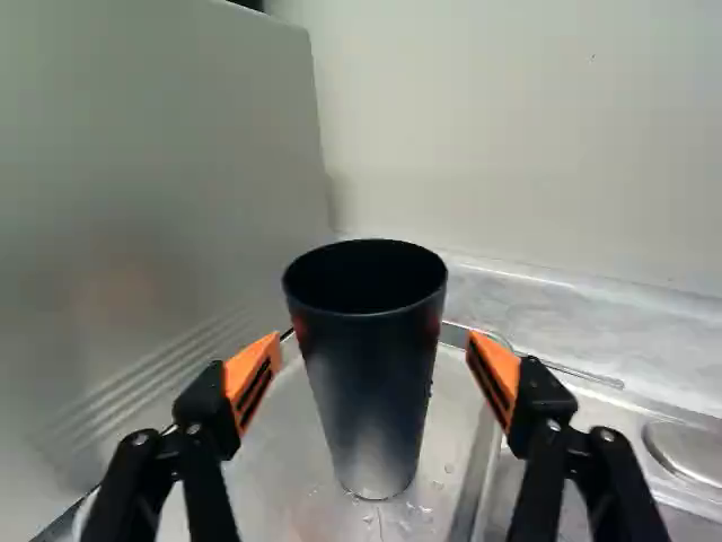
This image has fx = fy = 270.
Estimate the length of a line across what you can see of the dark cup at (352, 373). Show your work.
Actual size ≈ 17.3 cm
Edges: (339, 480), (370, 239)
Apparent size = √((370 − 339)² + (480 − 239)²) = 243 px
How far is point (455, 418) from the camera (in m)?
0.247
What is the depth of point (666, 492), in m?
0.191
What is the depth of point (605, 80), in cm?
22.0
